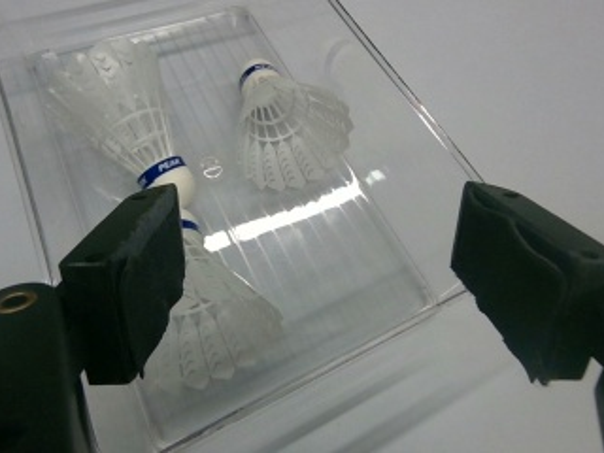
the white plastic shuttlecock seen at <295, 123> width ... 2.6 in
